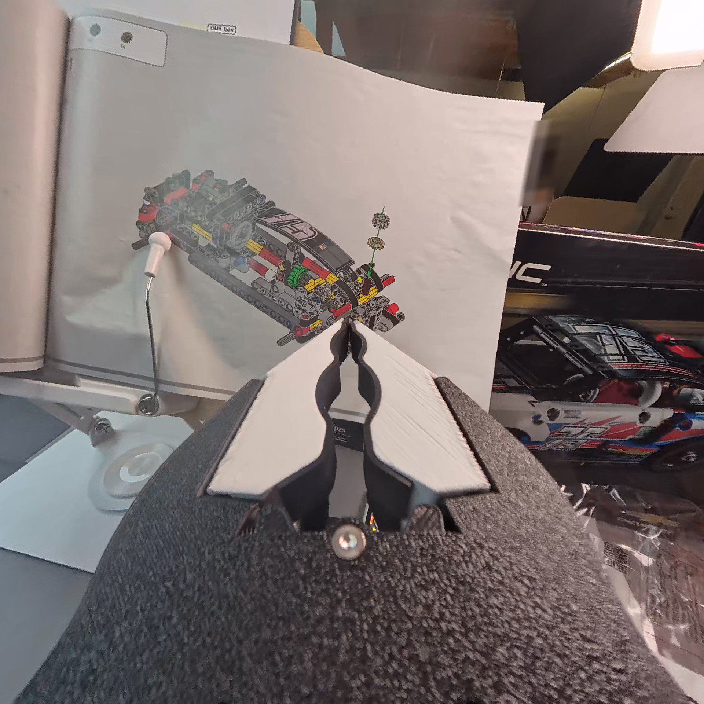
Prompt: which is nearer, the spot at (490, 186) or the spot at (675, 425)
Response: the spot at (490, 186)

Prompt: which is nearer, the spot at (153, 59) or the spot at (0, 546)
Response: the spot at (153, 59)

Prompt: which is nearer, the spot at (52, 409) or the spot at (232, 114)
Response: the spot at (232, 114)

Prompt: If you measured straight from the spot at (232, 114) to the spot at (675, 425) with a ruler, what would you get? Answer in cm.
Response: 37.5 cm

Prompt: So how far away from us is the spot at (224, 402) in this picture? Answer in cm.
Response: 17.5 cm

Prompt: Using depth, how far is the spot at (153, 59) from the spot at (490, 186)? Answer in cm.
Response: 19.1 cm

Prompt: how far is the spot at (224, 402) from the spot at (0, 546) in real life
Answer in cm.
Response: 24.8 cm

